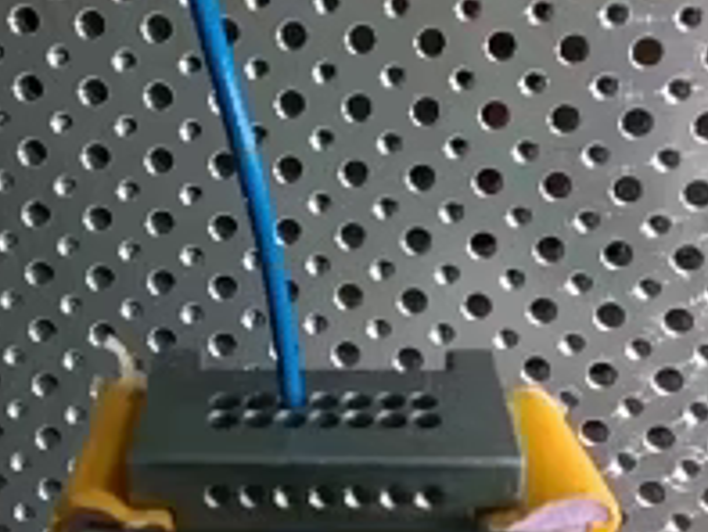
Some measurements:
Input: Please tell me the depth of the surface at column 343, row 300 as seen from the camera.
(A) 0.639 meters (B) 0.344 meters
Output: (B) 0.344 meters
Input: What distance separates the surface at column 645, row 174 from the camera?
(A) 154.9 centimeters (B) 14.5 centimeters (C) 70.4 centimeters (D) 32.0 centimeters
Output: (D) 32.0 centimeters
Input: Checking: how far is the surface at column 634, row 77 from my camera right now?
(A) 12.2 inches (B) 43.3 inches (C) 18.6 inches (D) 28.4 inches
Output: (A) 12.2 inches
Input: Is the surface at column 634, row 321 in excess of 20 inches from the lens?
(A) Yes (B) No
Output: (B) No
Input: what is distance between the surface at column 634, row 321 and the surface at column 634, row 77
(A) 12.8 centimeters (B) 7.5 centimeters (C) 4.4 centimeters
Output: (B) 7.5 centimeters
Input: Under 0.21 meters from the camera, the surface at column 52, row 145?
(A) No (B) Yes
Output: (A) No
